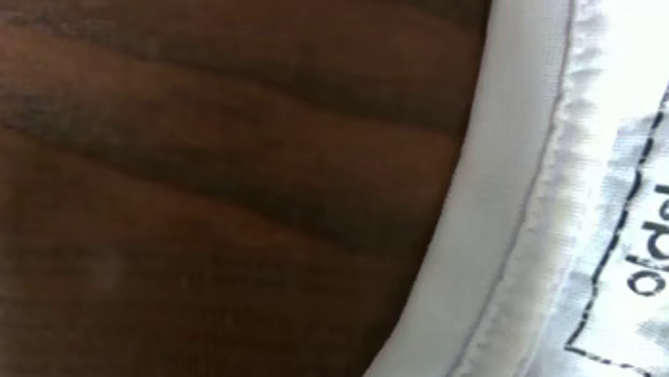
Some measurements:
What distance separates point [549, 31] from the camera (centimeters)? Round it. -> About 10 cm from the camera.
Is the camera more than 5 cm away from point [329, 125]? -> yes
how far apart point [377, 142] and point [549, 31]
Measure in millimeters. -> Just about 30 mm.
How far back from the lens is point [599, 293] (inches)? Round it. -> 4 in or so.
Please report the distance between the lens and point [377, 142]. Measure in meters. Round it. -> About 0.10 m from the camera.
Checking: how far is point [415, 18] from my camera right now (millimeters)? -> The depth is 96 mm.
